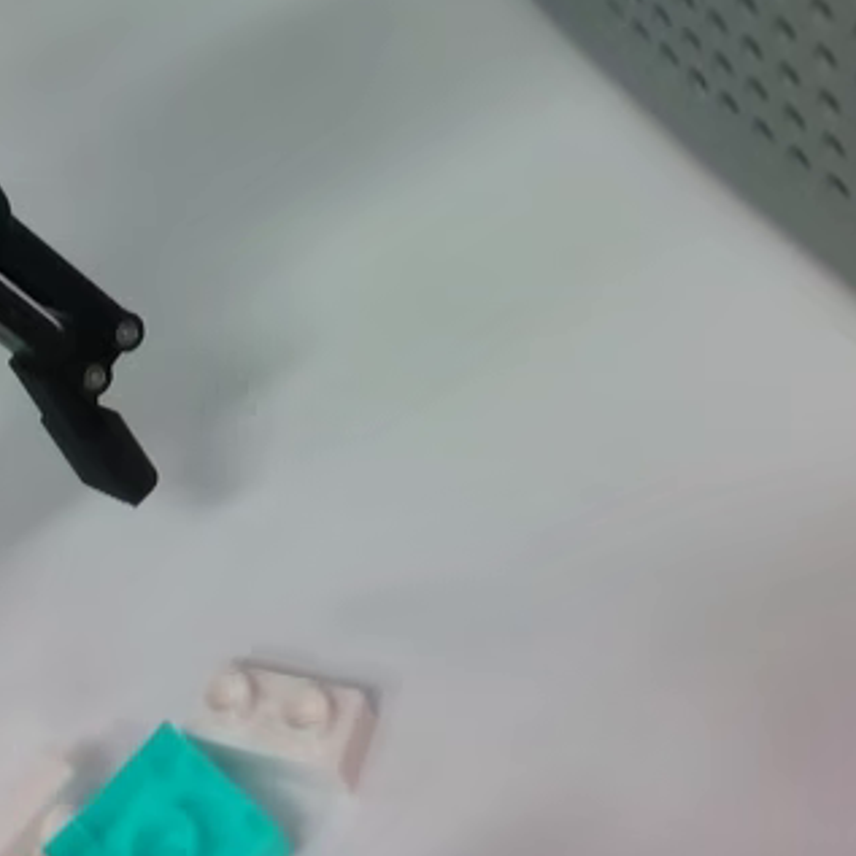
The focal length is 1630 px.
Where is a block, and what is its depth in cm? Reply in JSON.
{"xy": [309, 722], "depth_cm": 29.5}
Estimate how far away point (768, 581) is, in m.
0.29
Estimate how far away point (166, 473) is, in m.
0.36
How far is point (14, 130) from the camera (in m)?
0.46
